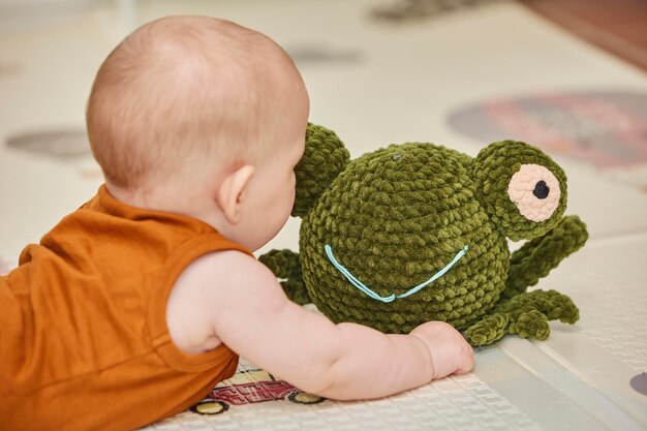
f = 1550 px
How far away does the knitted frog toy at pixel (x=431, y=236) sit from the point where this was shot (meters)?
1.054 meters or so.
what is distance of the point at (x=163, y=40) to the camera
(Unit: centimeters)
That's 99.7 centimeters.
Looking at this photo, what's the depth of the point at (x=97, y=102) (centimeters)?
The camera is 99.0 centimeters from the point at (x=97, y=102).
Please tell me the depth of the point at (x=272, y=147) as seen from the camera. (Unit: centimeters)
Looks like 101.7 centimeters.
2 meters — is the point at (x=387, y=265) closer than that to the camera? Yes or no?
Yes
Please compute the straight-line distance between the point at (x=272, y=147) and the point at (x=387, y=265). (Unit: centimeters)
That's roughly 11.7 centimeters.
